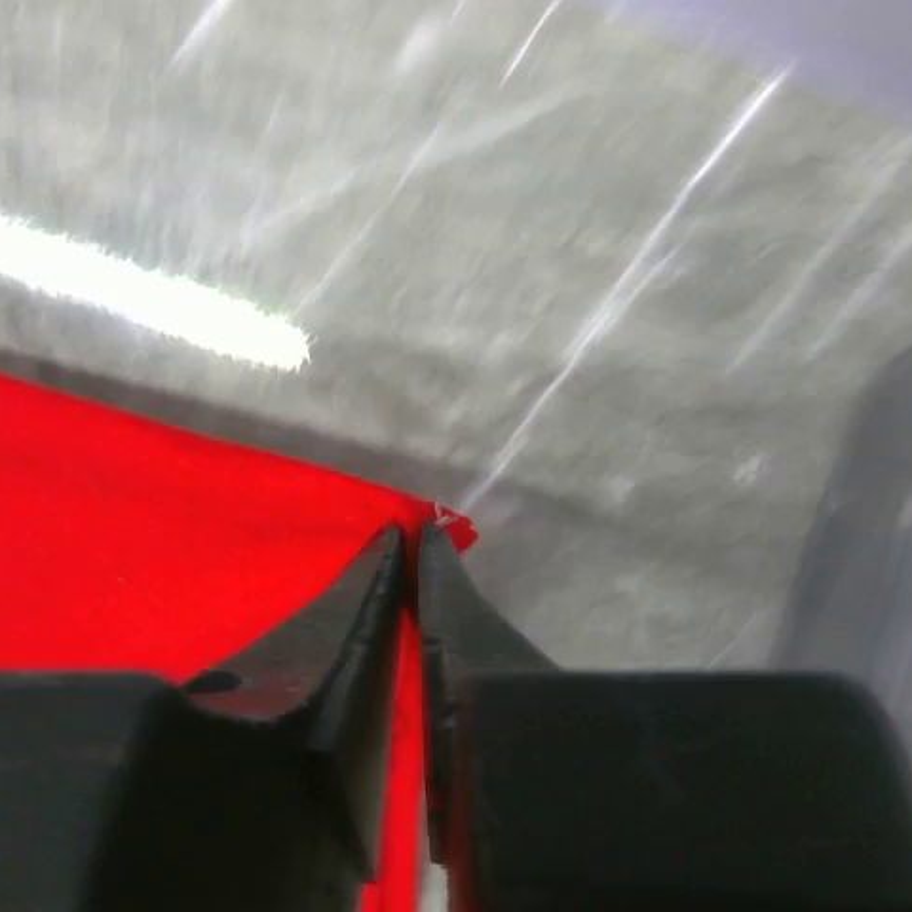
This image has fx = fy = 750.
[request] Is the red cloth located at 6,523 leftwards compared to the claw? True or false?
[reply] true
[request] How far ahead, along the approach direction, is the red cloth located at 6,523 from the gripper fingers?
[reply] 2.0 inches
